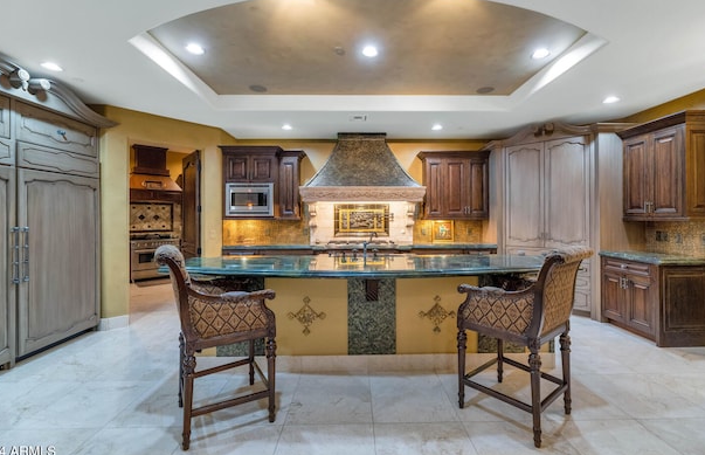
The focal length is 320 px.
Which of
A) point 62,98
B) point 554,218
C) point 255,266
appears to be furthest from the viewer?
point 554,218

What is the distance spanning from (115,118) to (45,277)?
2.04m

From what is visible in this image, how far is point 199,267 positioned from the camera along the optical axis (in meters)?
2.33

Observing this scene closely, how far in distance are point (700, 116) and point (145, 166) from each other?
28.7 ft

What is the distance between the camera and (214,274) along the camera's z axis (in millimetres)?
2239

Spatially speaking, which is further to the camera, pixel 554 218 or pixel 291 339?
pixel 554 218

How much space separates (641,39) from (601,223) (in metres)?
2.39

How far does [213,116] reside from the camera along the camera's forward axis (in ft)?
14.2

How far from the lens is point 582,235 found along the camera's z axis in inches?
171

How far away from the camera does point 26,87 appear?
2.91 m

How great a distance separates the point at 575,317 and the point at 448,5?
4.18 metres

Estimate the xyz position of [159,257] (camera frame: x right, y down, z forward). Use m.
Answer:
(-1.06, 0.17, 1.74)

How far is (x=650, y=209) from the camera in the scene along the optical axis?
3.80 m

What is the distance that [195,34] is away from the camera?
8.91 ft

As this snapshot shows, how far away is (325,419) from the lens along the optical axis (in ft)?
6.77

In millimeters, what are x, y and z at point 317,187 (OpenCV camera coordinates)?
(-566, -634, 5138)

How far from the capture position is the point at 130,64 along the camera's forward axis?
9.47 ft

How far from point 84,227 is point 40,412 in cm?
216

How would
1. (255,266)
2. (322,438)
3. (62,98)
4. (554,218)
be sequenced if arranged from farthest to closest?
(554,218)
(62,98)
(255,266)
(322,438)

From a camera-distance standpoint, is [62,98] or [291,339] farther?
[62,98]

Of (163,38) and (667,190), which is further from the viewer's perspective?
(667,190)

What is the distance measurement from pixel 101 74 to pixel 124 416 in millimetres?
3053

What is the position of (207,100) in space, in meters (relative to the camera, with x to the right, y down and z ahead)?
(-1.74, -1.53, 3.84)
